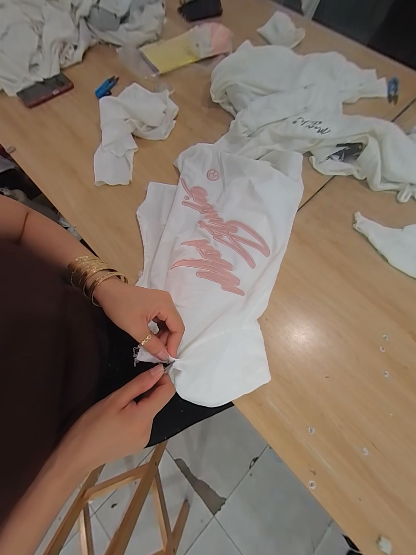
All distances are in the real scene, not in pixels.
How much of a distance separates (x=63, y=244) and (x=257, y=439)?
120.0 cm

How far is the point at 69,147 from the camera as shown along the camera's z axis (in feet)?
1.788

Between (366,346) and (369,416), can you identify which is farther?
(366,346)

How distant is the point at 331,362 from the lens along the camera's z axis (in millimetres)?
365

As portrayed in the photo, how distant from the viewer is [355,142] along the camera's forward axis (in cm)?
45.1

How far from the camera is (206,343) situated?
27.3 cm

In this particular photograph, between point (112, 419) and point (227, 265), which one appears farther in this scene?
point (227, 265)

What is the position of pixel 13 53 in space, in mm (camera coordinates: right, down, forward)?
(-634, -729, 607)

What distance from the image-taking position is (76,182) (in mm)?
503

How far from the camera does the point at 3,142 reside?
55.2cm

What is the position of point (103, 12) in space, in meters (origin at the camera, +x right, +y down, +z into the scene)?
(-0.369, -0.934, 0.656)

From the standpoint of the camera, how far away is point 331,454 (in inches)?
12.52

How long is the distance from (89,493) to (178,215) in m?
1.084

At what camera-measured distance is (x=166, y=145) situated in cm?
55.6

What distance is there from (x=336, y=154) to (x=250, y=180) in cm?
24.6

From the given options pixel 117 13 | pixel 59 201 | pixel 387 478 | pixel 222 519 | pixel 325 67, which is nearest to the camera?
pixel 387 478

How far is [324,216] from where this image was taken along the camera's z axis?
1.527 ft

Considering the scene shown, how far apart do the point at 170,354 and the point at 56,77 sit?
107.0 cm

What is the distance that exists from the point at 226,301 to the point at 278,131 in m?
0.494

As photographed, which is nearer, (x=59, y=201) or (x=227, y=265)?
(x=227, y=265)

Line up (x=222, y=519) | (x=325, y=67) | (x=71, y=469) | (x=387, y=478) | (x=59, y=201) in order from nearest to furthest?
1. (x=71, y=469)
2. (x=387, y=478)
3. (x=59, y=201)
4. (x=325, y=67)
5. (x=222, y=519)

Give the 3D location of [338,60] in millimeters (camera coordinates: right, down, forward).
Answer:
(402, -669, 574)

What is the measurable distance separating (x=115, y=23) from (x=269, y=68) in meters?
0.612
